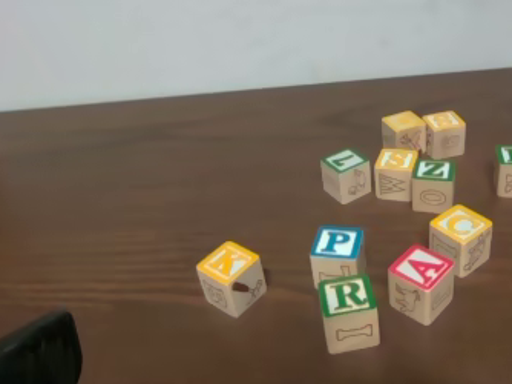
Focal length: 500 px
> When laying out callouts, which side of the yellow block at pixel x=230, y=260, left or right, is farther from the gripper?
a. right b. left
b
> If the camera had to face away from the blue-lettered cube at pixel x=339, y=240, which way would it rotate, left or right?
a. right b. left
b
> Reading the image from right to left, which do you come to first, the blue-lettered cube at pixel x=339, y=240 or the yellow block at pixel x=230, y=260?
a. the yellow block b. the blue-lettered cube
b
